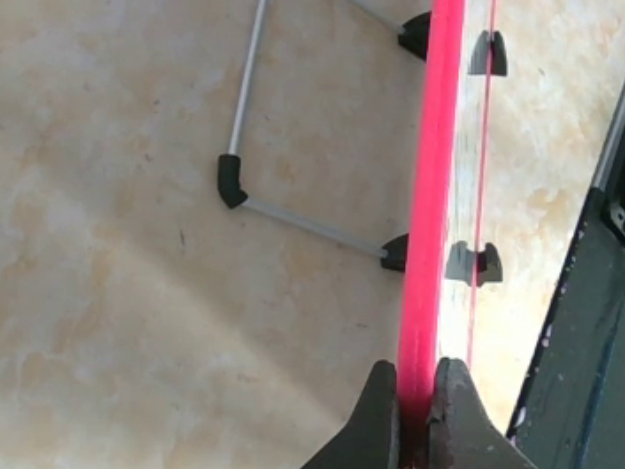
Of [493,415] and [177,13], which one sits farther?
[493,415]

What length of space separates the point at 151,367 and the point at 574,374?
0.987ft

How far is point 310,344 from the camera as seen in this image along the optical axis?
0.389 metres

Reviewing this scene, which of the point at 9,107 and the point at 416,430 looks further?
the point at 9,107

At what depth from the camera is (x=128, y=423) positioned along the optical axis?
1.071 ft

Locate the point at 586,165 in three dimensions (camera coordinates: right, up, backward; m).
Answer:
(0.214, 0.054, -0.577)

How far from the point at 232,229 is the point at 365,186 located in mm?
92

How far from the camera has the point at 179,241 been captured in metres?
0.362

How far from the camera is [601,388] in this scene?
1.686 ft

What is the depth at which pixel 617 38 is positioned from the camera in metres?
0.653

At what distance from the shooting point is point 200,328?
0.357m

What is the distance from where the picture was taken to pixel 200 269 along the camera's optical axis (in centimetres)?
36.4

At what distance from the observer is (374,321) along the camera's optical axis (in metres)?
0.416

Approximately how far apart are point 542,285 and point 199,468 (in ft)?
0.910

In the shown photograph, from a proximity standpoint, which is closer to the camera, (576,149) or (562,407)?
(562,407)

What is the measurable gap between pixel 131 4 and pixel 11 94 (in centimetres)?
7.7

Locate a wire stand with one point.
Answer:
(278,101)

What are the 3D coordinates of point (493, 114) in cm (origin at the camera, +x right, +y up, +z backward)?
(12.6, 8.3, -52.2)
